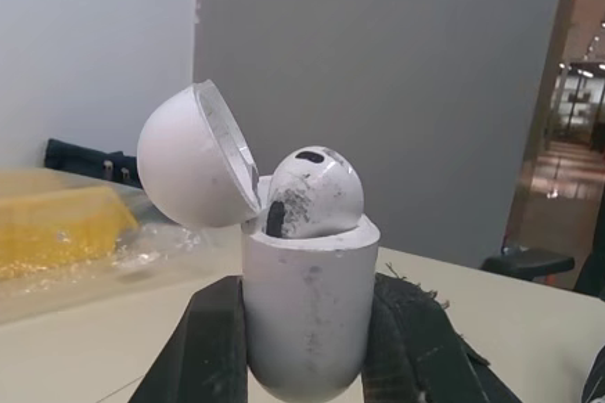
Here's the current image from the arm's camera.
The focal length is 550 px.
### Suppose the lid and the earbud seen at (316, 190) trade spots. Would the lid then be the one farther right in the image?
yes

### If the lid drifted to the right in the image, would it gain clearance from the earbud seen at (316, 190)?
no

